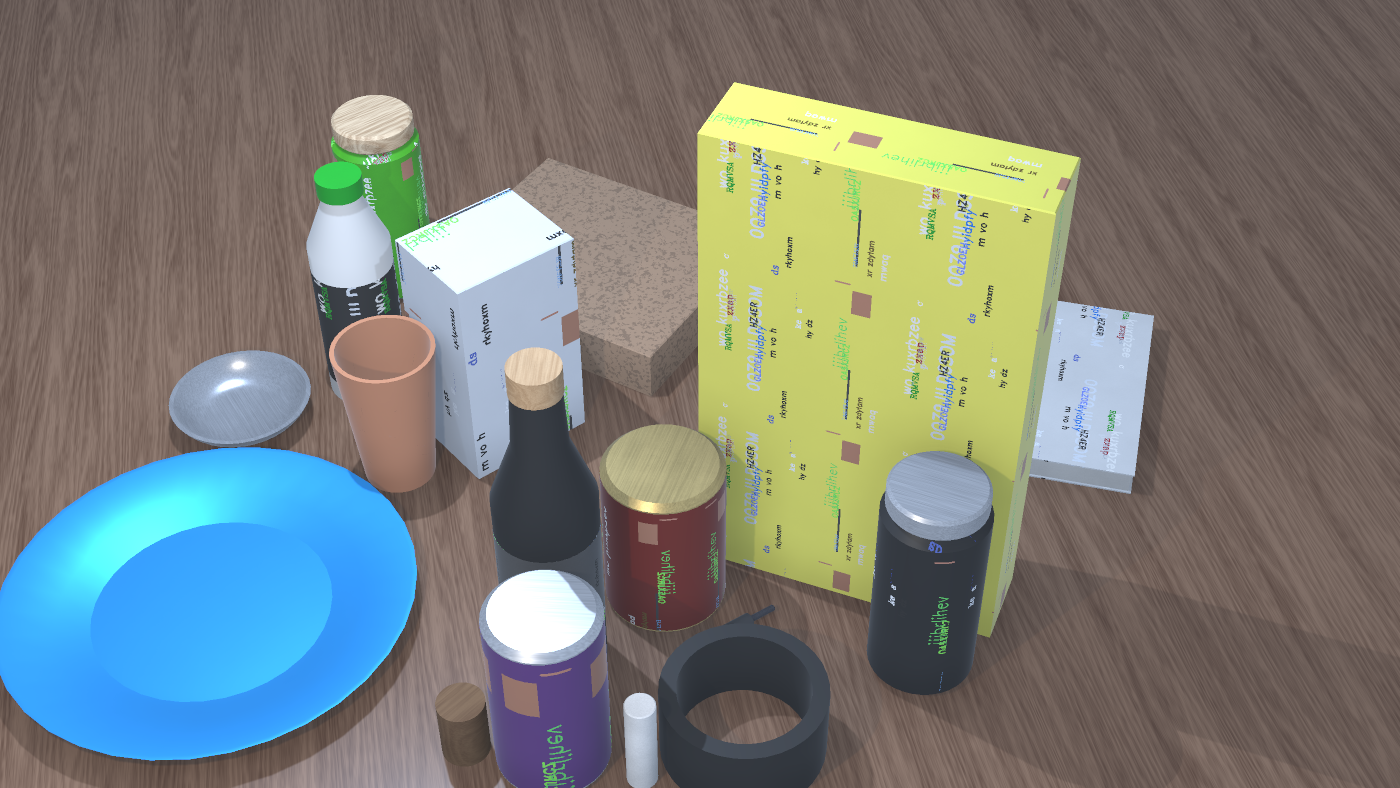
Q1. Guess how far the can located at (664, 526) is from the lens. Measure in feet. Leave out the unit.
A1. 3.5

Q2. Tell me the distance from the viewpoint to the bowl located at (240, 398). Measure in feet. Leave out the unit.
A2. 4.2

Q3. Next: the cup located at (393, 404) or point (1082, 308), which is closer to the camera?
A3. cup located at (393, 404)

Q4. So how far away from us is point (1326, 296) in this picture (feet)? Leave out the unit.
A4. 4.5

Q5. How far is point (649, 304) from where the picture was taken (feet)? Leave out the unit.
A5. 4.3

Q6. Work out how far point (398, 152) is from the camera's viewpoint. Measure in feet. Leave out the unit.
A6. 4.2

